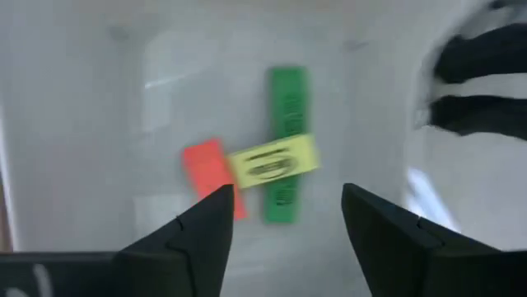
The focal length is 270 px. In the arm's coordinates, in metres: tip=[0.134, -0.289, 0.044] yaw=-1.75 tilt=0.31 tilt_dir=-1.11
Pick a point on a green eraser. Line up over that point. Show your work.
Green eraser: pixel (287, 108)
Going straight down, the gripper lands at: (264, 173)
Gap right in the picture: about 0.017 m
Gap up in the picture: about 0.036 m
Picture right, in the arm's axes = (cos(yaw), sin(yaw)) = (cos(-1.75), sin(-1.75)) = (-0.178, -0.984)
Picture up, in the arm's axes = (-sin(yaw), cos(yaw)) = (0.984, -0.178)
Move = gap right * picture right + gap up * picture up = 0.017 * (-0.178, -0.984) + 0.036 * (0.984, -0.178) = (0.032, -0.023) m
Goal = tip + move = (0.134, -0.289) + (0.032, -0.023) = (0.166, -0.312) m
Distance to move = sqrt(0.032^2 + (-0.023)^2) = 0.039 m
Lined up to begin with (within 0.02 m)? 0.039 >= 0.02, so no
